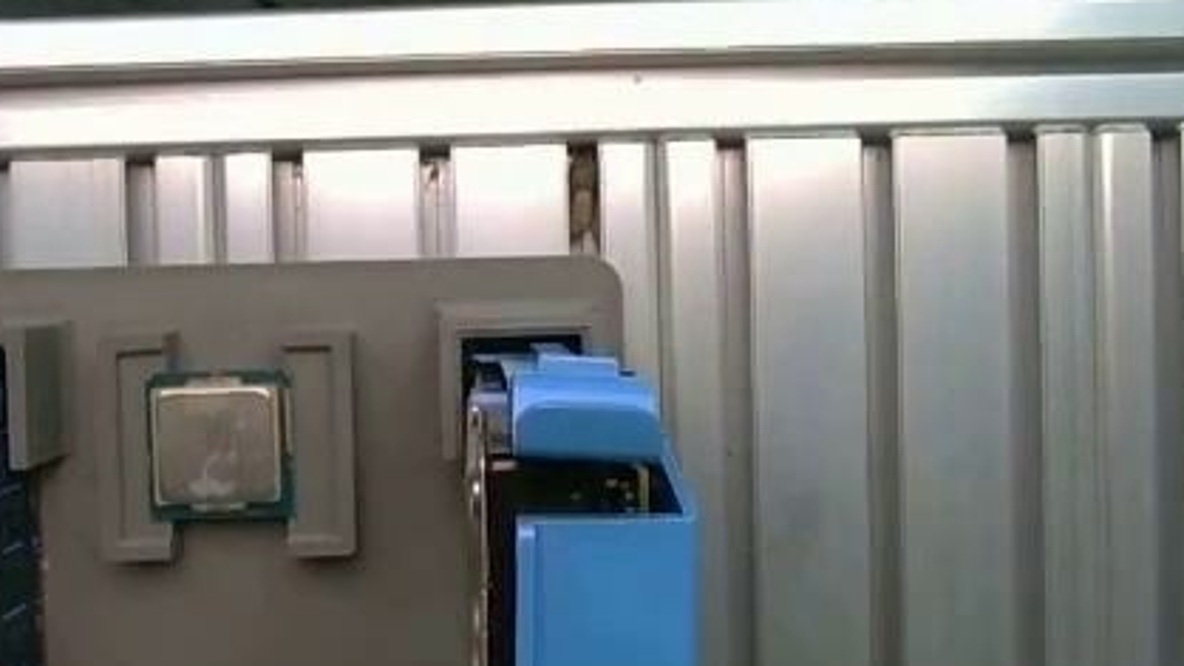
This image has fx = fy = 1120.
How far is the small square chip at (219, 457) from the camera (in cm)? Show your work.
Real span ≈ 3.6 cm
Edges: (217, 376), (221, 518)
Span in the image = sqrt((221 - 217)^2 + (518 - 376)^2) = 142 px
Depth = focal length * real span / span in the image = 1120 * 3.6 / 142 = 28.4 cm
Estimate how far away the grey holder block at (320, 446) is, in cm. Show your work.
Real span ≈ 5.7 cm
Edges: (318, 333), (322, 557)
Span in the image = sqrt((322 - 318)^2 + (557 - 333)^2) = 224 px
Depth = focal length * real span / span in the image = 1120 * 5.7 / 224 = 28.5 cm
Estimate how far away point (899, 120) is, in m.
0.305
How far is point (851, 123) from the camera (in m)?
0.305
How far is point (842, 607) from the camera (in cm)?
30.7
